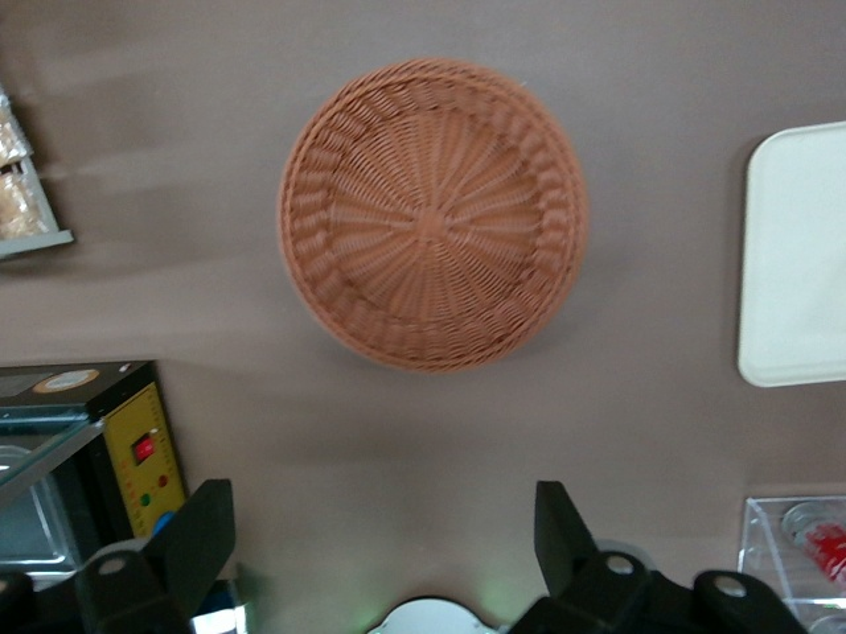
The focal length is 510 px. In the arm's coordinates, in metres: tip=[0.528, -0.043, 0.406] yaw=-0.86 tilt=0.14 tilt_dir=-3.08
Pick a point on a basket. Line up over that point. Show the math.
Basket: pixel (432, 213)
Spot straight below the gripper: (444, 271)
Gap right in the image ≈ -0.011 m
Gap up in the image ≈ 0.059 m
Image right, in the arm's axes = (cos(yaw), sin(yaw)) = (cos(-0.86), sin(-0.86)) = (0.652, -0.758)
Image up, in the arm's axes = (-sin(yaw), cos(yaw)) = (0.758, 0.652)
Move = gap right × image right + gap up × image up = -0.011 × (0.652, -0.758) + 0.059 × (0.758, 0.652) = (0.038, 0.047) m
New position = tip + move = (0.528, -0.043) + (0.038, 0.047) = (0.566, 0.004) m
Length of the move = √(0.038² + 0.047²) = 0.060 m
Lined up before moving (within 0.02 m)? 0.060 ≥ 0.02, so no
